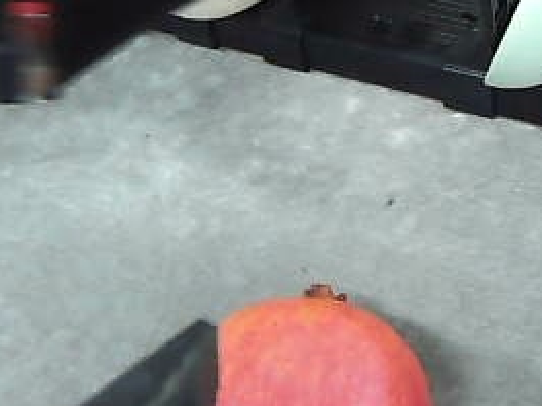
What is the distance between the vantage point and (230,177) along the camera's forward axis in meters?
0.399

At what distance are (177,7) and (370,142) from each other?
0.103 m

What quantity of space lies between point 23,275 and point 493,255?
0.193m

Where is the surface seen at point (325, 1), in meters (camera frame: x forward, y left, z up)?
(0.423, -0.024, 0.093)

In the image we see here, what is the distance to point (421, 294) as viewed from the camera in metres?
0.340

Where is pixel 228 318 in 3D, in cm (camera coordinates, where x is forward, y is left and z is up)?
(28.9, 1.2, -3.5)

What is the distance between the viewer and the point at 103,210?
0.410m

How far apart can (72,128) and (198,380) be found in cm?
34.5

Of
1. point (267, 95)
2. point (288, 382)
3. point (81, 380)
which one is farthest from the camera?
point (267, 95)

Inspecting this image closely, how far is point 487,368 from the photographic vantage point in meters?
0.317

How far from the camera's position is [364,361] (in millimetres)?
262

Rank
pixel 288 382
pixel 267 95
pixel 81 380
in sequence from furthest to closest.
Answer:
pixel 267 95, pixel 81 380, pixel 288 382

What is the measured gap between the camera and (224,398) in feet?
0.853

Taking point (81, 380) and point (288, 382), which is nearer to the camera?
point (288, 382)

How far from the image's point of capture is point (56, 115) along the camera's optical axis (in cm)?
45.3

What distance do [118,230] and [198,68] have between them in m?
0.091

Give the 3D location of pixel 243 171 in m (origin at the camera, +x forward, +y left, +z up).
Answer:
(0.400, 0.012, 0.014)

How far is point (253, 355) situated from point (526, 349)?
0.105m

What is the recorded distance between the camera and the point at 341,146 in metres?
0.391

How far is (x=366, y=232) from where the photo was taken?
363mm

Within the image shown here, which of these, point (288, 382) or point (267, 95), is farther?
point (267, 95)

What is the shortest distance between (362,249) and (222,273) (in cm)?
5.6
